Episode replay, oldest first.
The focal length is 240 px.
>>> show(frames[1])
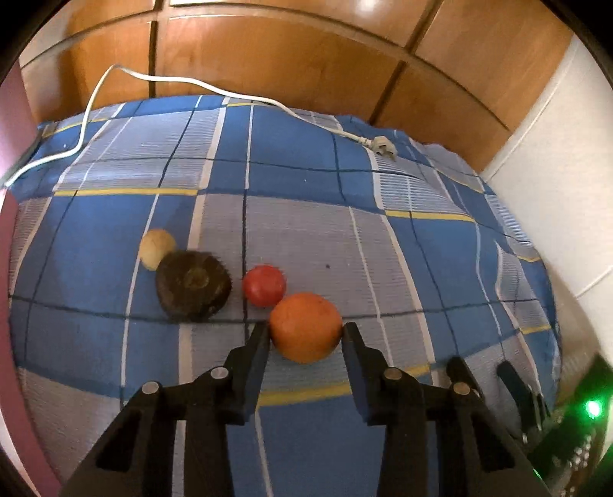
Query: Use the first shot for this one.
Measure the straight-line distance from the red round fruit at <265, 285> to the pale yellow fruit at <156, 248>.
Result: about 6.9 centimeters
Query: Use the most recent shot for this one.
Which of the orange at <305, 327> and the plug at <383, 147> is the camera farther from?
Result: the plug
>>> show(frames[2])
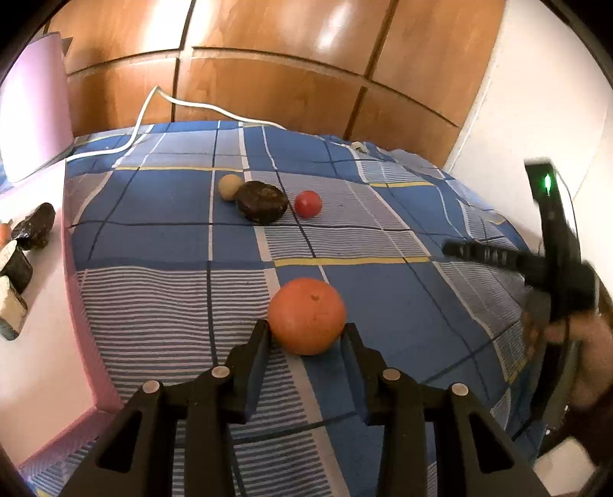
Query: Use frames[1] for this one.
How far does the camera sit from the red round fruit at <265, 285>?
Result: about 12.8 centimeters
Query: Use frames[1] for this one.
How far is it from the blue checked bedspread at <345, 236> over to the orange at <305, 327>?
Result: about 10.9 centimeters
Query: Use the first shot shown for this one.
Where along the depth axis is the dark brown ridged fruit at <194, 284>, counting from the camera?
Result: about 11.5 centimeters
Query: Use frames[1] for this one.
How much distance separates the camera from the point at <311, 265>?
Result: about 16.8 centimeters
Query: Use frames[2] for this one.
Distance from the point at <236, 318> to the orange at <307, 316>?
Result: about 4.4 centimeters
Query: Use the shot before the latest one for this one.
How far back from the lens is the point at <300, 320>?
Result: about 10.3 centimeters
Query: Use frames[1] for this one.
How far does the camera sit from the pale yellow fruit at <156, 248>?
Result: about 11.8 centimeters
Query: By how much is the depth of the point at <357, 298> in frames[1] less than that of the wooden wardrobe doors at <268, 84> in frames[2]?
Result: 18.8 centimeters
